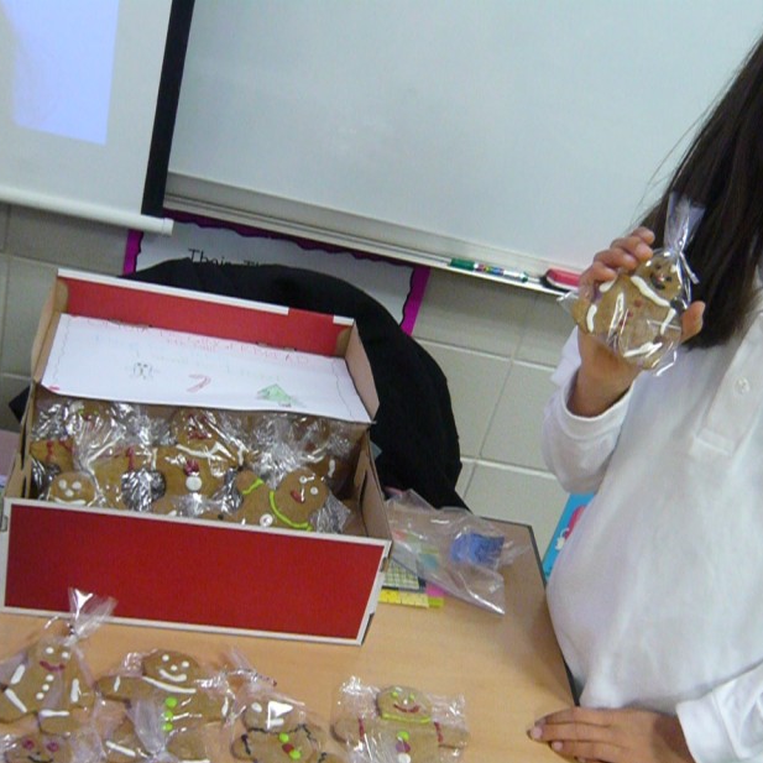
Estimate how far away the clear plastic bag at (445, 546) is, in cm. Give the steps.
Opposite edges: (386, 501), (521, 553)
Real size parallel to the image plane ≈ 19.1 cm
Apparent size = √((521 - 386)² + (553 - 501)²) = 145 px
Focal length ≈ 890 px
Depth = focal length × real size / apparent size = 890 × 19.1 / 145 = 117.2 cm
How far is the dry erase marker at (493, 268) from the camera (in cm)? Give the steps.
Opposite edges: (449, 261), (529, 278)
Real size parallel to the image plane ≈ 15.7 cm
Apparent size = √((529 - 449)² + (278 - 261)²) = 82 px
Depth = focal length × real size / apparent size = 890 × 15.7 / 82 = 170.4 cm
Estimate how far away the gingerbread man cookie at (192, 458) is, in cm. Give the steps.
Opposite edges: (198, 409), (198, 518)
Real size parallel to the image plane ≈ 12.5 cm
Apparent size = 518 - 409 = 109 px
Depth = focal length × real size / apparent size = 890 × 12.5 / 109 = 102.1 cm
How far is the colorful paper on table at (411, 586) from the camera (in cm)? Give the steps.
Opposite edges: (379, 599), (444, 599)
Real size parallel to the image plane ≈ 8.1 cm
Apparent size = 444 - 379 = 65 px
Depth = focal length × real size / apparent size = 890 × 8.1 / 65 = 110.9 cm
